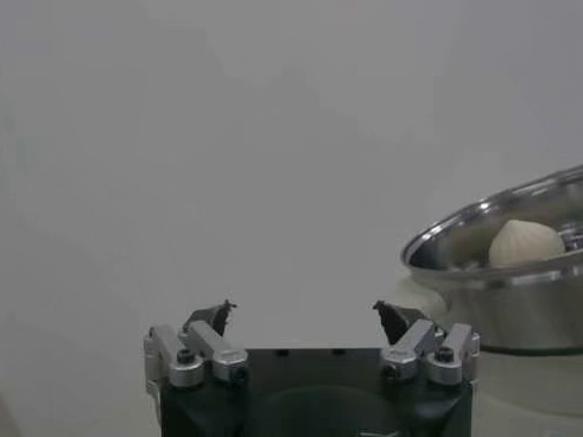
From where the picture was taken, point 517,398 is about 29.1 centimetres away.
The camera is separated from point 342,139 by 64.2 centimetres.
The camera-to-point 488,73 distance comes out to 64.9 centimetres.
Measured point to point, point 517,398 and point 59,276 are 66.9 centimetres apart.
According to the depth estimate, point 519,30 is 65.2 centimetres from the camera.
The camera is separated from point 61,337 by 66.2 centimetres.
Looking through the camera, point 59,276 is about 65.2 centimetres away.
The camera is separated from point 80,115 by 62.9 centimetres.
